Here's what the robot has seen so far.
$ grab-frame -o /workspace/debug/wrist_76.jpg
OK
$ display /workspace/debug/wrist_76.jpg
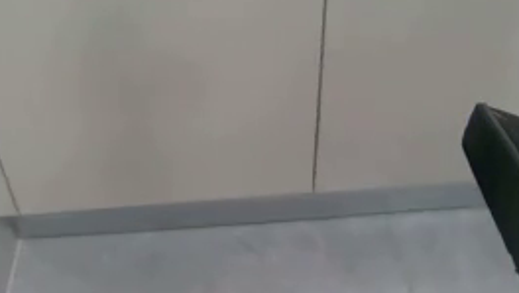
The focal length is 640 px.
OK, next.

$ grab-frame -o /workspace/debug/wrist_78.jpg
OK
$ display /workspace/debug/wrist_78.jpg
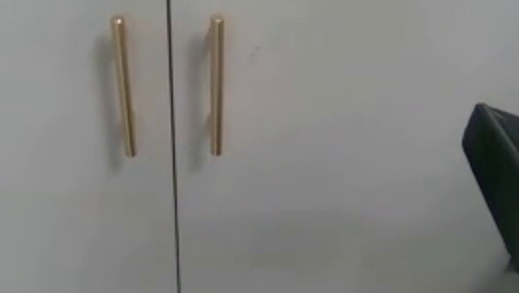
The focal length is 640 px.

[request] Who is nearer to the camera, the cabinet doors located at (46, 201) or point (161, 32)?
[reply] Point (161, 32), I think.
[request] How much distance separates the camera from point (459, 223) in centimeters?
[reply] 76.0 centimetres, roughly.
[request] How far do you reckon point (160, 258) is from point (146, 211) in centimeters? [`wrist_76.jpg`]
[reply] They're about 7.9 centimetres apart.
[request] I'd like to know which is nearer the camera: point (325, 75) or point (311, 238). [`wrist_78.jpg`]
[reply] Point (325, 75) is in front.
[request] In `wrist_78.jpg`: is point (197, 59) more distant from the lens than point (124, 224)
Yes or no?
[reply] no
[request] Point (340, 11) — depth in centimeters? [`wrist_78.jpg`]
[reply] Roughly 55.2 centimetres from the viewpoint.
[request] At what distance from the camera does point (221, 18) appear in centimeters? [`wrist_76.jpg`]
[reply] Point (221, 18) sits about 70.5 centimetres away.
